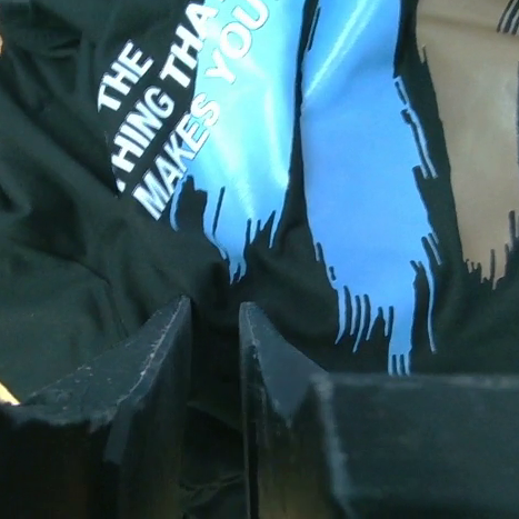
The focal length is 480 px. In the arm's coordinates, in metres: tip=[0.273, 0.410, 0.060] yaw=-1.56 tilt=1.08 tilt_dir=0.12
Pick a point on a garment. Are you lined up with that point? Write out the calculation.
Garment: pixel (389, 160)
Going straight down, the gripper lands at: (230, 311)
Error right in the picture: about 0.059 m
Error up in the picture: about 0.053 m
Picture right, in the arm's axes = (cos(yaw), sin(yaw)) = (cos(-1.56), sin(-1.56)) = (0.011, -1.000)
Picture up, in the arm's axes = (-sin(yaw), cos(yaw)) = (1.000, 0.011)
Move = error right * picture right + error up * picture up = 0.059 * (0.011, -1.000) + 0.053 * (1.000, 0.011) = (0.054, -0.058) m
Goal = tip + move = (0.273, 0.410) + (0.054, -0.058) = (0.327, 0.352) m
Length of the move = sqrt(0.054^2 + (-0.058)^2) = 0.079 m
Lined up (within 0.02 m)? 0.079 >= 0.02, so no
